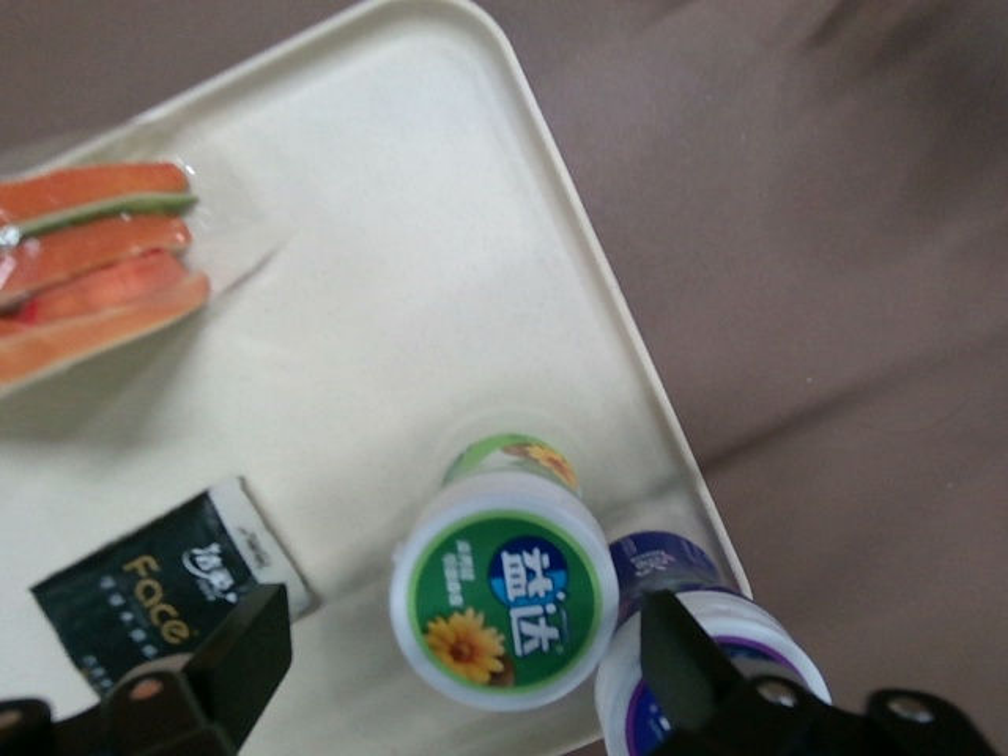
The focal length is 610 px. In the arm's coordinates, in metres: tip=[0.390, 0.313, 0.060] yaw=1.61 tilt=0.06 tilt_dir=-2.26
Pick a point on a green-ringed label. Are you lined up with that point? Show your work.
Green-ringed label: at (506, 591)
Where the gripper would land: (472, 587)
Error right in the picture ≈ 0.009 m
Error up in the picture ≈ 0.003 m
Picture right, in the arm's axes = (cos(yaw), sin(yaw)) = (cos(1.61), sin(1.61)) = (-0.039, 0.999)
Picture up, in the arm's axes = (-sin(yaw), cos(yaw)) = (-0.999, -0.039)
Move = error right · picture right + error up · picture up = 0.009 · (-0.039, 0.999) + 0.003 · (-0.999, -0.039) = (-0.003, 0.009) m
Target = tip + move = (0.390, 0.313) + (-0.003, 0.009) = (0.387, 0.322) m
Distance to move = √((-0.003)² + 0.009²) = 0.009 m
Lined up (within 0.02 m)? 0.009 < 0.02, so yes
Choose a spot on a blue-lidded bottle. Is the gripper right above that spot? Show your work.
Blue-lidded bottle: at (674, 558)
Where the gripper would land: (472, 587)
Error right in the picture ≈ 0.062 m
Error up in the picture ≈ -0.013 m, after correcting for the viewing angle (in raw pixels, the point is above the landing spot)
Picture right, in the arm's axes = (cos(yaw), sin(yaw)) = (cos(1.61), sin(1.61)) = (-0.039, 0.999)
Picture up, in the arm's axes = (-sin(yaw), cos(yaw)) = (-0.999, -0.039)
Move = error right · picture right + error up · picture up = 0.062 · (-0.039, 0.999) + (-0.013) · (-0.999, -0.039) = (0.011, 0.062) m
Target = tip + move = (0.390, 0.313) + (0.011, 0.062) = (0.401, 0.375) m
Distance to move = √(0.011² + 0.062²) = 0.063 m
Lined up (within 0.02 m)? 0.063 ≥ 0.02, so no
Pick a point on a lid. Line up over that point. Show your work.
Lid: at (775, 637)
Where the gripper would land: (472, 587)
Error right in the picture ≈ 0.074 m
Error up in the picture ≈ -0.010 m
Picture right, in the arm's axes = (cos(yaw), sin(yaw)) = (cos(1.61), sin(1.61)) = (-0.039, 0.999)
Picture up, in the arm's axes = (-sin(yaw), cos(yaw)) = (-0.999, -0.039)
Move = error right · picture right + error up · picture up = 0.074 · (-0.039, 0.999) + (-0.010) · (-0.999, -0.039) = (0.007, 0.074) m
Target = tip + move = (0.390, 0.313) + (0.007, 0.074) = (0.397, 0.387) m
Distance to move = √(0.007² + 0.074²) = 0.074 m
Lined up to begin with (within 0.02 m)? 0.074 ≥ 0.02, so no
